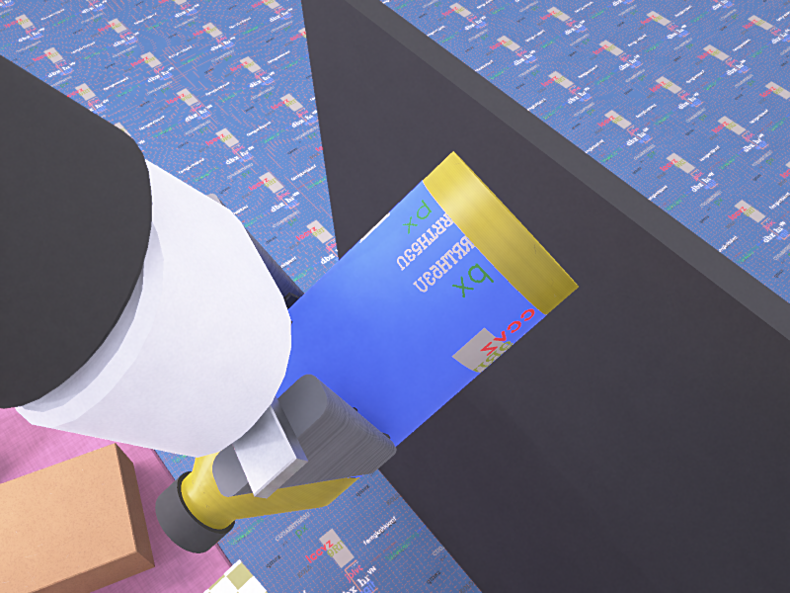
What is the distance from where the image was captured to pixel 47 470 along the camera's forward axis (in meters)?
0.578

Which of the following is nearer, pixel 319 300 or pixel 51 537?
pixel 319 300

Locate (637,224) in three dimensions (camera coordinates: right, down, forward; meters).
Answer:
(0.144, -0.043, 0.440)

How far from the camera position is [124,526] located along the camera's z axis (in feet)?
1.812

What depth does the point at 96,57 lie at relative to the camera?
85.59 inches

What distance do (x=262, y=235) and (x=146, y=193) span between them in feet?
5.419

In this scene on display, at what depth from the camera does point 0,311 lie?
14.2 centimetres

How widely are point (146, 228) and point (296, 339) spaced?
0.330 ft

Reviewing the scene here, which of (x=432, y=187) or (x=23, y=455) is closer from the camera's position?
(x=432, y=187)

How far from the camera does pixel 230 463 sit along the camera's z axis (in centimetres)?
21.0

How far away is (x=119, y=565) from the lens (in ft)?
1.807

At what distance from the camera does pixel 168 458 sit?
1.483 metres

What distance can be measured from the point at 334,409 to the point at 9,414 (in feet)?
1.842

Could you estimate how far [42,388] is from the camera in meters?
0.162

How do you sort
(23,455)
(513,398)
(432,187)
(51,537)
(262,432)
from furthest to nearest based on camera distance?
(513,398) > (23,455) > (51,537) > (432,187) > (262,432)

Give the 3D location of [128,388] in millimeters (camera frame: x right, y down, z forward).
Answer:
(-59, 21, 165)

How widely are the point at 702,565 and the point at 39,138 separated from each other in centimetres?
62.0
